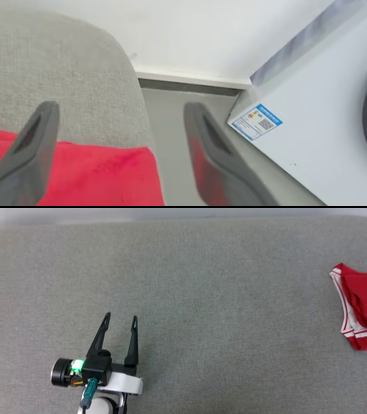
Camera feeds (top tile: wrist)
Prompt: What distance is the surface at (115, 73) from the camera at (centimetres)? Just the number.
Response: 38.4

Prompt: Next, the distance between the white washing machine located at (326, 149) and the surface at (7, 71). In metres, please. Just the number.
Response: 0.667

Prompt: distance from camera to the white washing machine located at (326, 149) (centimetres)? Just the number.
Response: 74.5

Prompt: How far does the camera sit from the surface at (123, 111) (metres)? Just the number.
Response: 0.349

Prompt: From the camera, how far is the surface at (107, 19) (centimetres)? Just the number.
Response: 56.0

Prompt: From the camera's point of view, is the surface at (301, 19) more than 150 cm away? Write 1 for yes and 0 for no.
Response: 0

